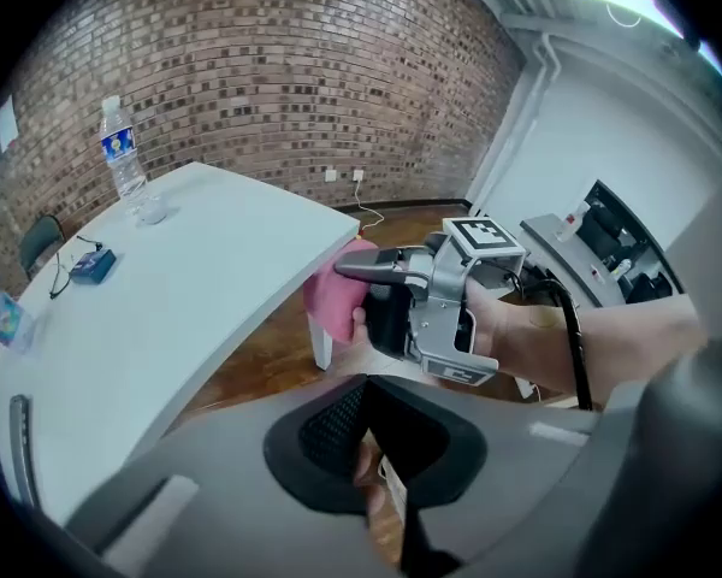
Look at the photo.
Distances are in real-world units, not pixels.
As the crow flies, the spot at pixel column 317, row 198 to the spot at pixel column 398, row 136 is 906 mm.
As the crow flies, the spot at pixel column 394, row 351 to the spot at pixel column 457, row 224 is 137 mm.
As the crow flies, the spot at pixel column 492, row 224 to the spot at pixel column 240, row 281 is 261 mm.
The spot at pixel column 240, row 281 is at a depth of 164 mm.
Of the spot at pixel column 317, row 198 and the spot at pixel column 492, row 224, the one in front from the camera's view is the spot at pixel column 492, row 224.
